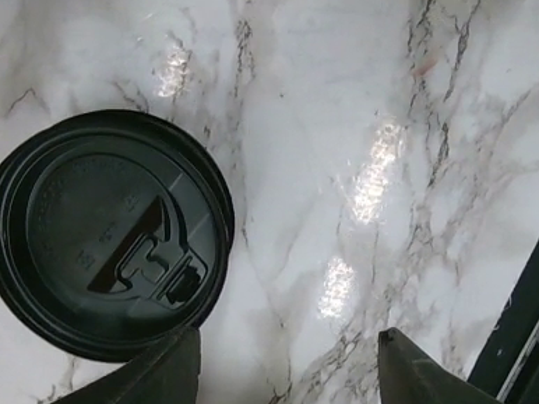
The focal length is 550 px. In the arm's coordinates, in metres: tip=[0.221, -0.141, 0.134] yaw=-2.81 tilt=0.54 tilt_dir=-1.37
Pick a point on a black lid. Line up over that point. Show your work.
Black lid: at (106, 214)
Spot straight below the gripper: (278, 225)
Gap right in the image ≈ -0.067 m
Gap up in the image ≈ 0.018 m
Image right, in the arm's axes = (cos(yaw), sin(yaw)) = (cos(-2.81), sin(-2.81)) = (-0.946, -0.326)
Image up, in the arm's axes = (-sin(yaw), cos(yaw)) = (0.326, -0.946)
Move = gap right × image right + gap up × image up = -0.067 × (-0.946, -0.326) + 0.018 × (0.326, -0.946) = (0.069, 0.005) m
Target = tip + move = (0.221, -0.141) + (0.069, 0.005) = (0.290, -0.136) m
Length of the move = √(0.069² + 0.005²) = 0.069 m
Lined up before moving (within 0.02 m)? 0.069 ≥ 0.02, so no
